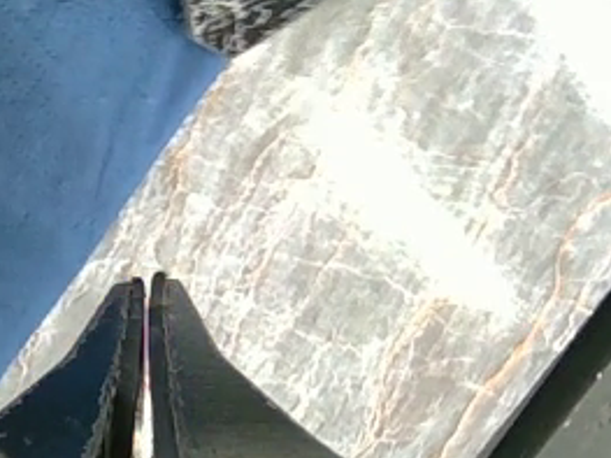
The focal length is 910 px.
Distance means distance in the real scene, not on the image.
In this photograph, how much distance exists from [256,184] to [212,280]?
0.078 feet

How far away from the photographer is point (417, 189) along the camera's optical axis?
0.23 m

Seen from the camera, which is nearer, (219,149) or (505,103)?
(219,149)

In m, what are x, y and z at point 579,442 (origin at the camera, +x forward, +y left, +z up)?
(0.317, -0.087, -0.069)

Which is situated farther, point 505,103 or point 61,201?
point 505,103

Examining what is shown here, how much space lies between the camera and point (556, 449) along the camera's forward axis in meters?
0.31

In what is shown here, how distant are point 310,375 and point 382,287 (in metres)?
0.03

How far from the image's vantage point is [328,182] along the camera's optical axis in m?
0.21

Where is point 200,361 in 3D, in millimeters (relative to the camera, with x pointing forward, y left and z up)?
(106, 12, -15)

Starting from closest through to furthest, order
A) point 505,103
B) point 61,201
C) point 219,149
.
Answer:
point 61,201
point 219,149
point 505,103

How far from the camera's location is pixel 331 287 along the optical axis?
22.7 centimetres

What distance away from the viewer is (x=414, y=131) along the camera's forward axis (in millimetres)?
224

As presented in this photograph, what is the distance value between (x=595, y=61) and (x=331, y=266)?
0.301ft

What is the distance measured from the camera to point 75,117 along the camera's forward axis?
6.62 inches

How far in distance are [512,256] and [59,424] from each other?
19.4 cm

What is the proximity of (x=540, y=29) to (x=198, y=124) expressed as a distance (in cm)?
9.7

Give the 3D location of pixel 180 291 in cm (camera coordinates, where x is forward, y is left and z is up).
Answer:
(13.8, 1.9, -0.9)

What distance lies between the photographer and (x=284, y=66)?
0.20 metres

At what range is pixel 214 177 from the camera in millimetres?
195

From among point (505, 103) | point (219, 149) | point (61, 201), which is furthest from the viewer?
point (505, 103)

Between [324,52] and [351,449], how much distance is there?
0.11 metres

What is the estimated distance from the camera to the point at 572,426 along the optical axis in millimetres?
312
